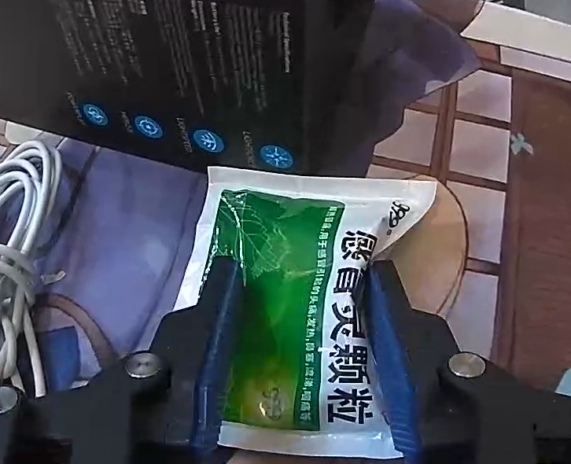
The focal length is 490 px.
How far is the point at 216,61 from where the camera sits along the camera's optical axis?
0.111m

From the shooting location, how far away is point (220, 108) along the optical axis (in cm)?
12.5

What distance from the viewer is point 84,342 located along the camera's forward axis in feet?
0.426

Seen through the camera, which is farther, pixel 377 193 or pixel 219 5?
pixel 377 193

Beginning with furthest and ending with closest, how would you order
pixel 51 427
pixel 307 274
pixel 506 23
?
pixel 506 23 > pixel 307 274 > pixel 51 427

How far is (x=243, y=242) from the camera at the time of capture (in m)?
0.132

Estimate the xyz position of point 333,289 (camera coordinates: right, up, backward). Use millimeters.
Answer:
(12, -14, -119)

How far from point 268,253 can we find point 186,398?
5.7 cm

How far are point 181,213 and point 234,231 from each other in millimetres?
25

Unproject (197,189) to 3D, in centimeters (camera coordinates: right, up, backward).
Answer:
(-2.9, 1.3, -15.5)

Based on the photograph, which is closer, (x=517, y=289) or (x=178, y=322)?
(x=178, y=322)

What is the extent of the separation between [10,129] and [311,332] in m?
0.148

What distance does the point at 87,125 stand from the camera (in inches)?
6.14

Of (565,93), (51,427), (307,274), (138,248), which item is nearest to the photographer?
(51,427)

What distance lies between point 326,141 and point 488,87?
7.4cm

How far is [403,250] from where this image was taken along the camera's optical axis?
0.465ft

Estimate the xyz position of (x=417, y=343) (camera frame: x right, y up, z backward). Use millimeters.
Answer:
(25, -22, -88)

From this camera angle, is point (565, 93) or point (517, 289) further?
point (565, 93)

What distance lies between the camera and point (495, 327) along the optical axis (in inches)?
5.01

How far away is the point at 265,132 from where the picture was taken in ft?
0.423

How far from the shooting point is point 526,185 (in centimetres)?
15.1

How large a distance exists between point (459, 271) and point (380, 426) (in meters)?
0.053

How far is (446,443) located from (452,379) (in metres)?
0.012
